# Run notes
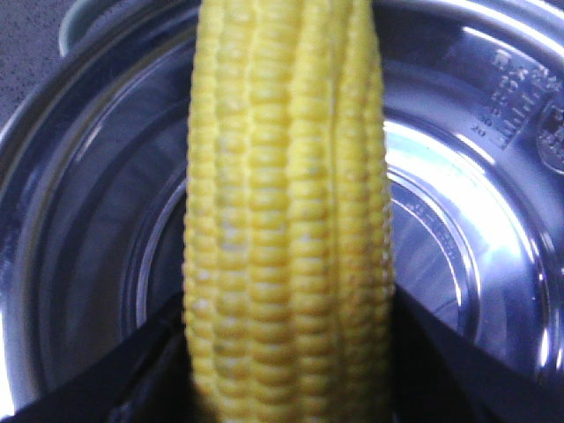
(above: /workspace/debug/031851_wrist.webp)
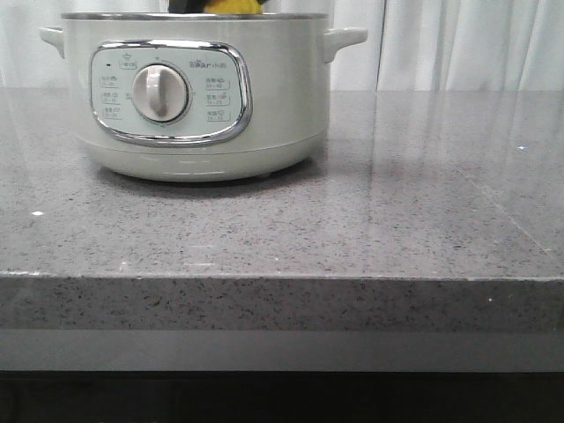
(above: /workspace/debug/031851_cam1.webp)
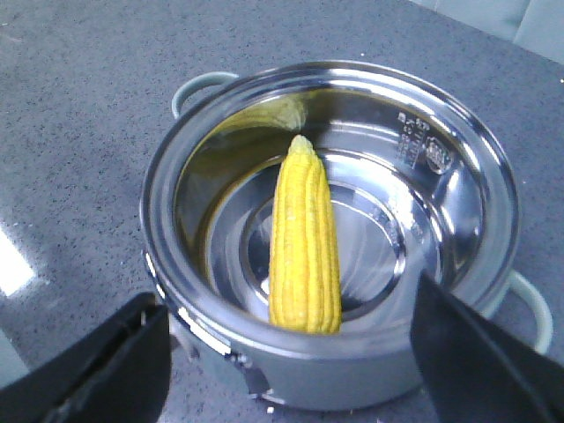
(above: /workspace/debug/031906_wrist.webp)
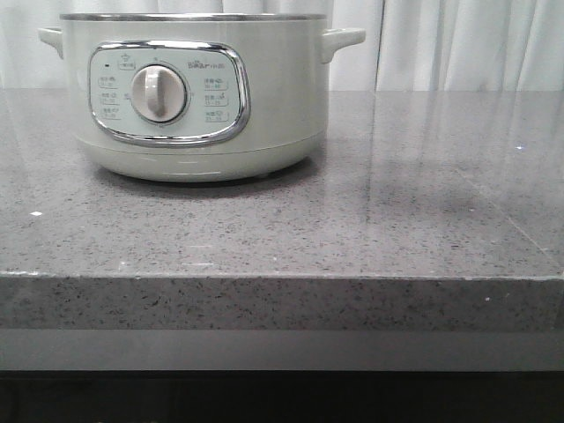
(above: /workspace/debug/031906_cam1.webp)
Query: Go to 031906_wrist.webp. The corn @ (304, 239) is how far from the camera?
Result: 300 millimeters
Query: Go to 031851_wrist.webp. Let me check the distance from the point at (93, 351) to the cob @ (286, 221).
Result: 117 millimeters
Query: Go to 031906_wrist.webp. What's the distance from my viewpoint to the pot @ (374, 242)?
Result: 360 millimeters
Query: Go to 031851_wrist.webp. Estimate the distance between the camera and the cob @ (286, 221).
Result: 78 millimeters
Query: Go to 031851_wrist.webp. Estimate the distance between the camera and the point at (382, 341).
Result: 87 millimeters
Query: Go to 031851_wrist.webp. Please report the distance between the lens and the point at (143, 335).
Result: 83 millimeters
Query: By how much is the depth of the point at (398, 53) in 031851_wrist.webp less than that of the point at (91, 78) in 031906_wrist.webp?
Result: 370 millimeters
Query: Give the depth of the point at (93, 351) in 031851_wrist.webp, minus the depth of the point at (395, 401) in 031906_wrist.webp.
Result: -167 millimeters
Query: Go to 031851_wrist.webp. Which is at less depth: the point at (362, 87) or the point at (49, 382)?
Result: The point at (362, 87)
